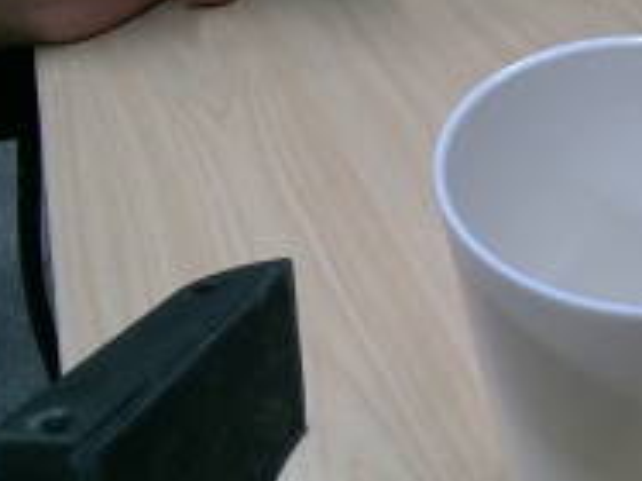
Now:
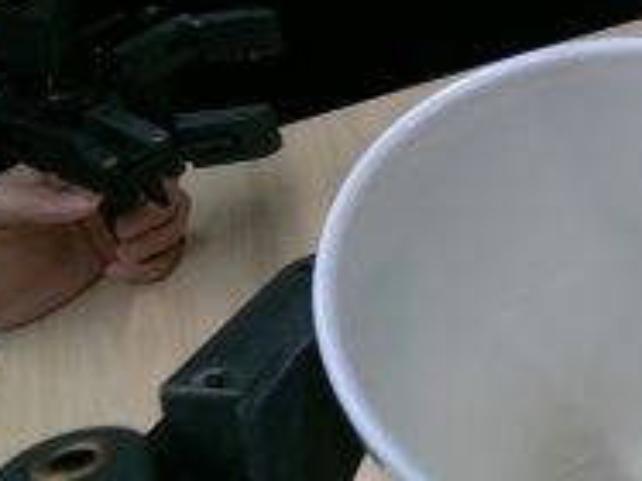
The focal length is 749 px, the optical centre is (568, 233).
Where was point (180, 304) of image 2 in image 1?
[255, 20]
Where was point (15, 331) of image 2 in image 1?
[66, 48]
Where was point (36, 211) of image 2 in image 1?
out of view
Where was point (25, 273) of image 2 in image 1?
out of view
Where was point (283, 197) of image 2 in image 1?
out of view
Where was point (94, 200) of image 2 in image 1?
out of view
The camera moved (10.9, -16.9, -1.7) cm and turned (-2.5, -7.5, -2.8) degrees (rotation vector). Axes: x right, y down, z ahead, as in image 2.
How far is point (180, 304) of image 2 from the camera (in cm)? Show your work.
Same point in image 1: (255, 20)
Lens distortion: small
Corrected for the turn = (255, 20) rotated by (2.5, 7.5, 2.8) degrees = (372, -18)
Parallax in y = -18 - 304 = -322 px
Pixels from centre = -18 - 233 = -251 px
Depth = (focal length * move down - pixels from centre * move ahead) / parallax = (749 * (-16.9) - (-251) * (-1.7)) / (-322) = (-12658.1 - 426.7) / (-322) = -13084.8 / (-322) = 40.6 cm
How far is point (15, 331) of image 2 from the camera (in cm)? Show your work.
Same point in image 1: (66, 48)
Lens distortion: too large to triangulate
Estimated depth ~ 39.8 cm
